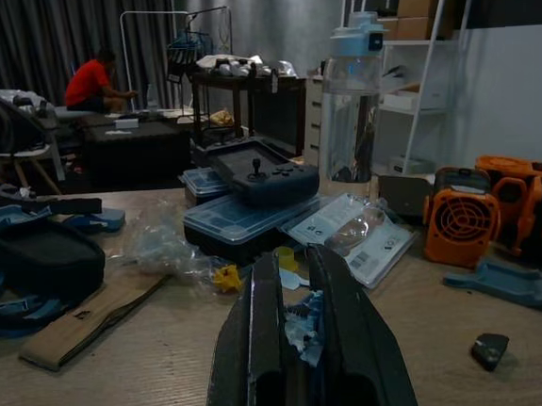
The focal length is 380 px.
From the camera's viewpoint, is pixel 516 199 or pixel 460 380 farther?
pixel 516 199

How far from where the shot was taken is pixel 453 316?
1.100 feet

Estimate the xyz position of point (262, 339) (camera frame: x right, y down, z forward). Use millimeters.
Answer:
(-2, 25, 70)

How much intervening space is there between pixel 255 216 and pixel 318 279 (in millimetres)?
313

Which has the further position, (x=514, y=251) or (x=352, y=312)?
(x=514, y=251)

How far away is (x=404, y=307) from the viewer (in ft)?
1.14

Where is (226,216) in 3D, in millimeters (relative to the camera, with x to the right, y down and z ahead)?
(-48, 14, 410)

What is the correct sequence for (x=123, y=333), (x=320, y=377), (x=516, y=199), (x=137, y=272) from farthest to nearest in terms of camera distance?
(x=516, y=199), (x=137, y=272), (x=123, y=333), (x=320, y=377)

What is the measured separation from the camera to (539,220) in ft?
1.29

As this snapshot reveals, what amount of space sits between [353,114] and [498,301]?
0.869 feet

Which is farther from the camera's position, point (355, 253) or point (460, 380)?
point (355, 253)

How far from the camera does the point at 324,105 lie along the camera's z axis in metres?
0.51

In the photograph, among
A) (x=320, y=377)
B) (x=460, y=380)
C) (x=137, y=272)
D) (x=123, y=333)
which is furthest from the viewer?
(x=137, y=272)

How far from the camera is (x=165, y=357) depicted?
0.28m

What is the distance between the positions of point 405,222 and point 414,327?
194 mm

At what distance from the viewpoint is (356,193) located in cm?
53.0

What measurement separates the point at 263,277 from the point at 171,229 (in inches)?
11.99

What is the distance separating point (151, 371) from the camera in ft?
0.89

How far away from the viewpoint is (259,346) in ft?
0.23

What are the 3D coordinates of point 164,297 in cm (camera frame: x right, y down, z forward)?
(-10.1, 8.9, 35.3)

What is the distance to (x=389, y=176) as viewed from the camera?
2.121ft

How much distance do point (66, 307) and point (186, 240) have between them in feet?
0.41

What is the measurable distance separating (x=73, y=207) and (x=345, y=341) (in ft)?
1.48
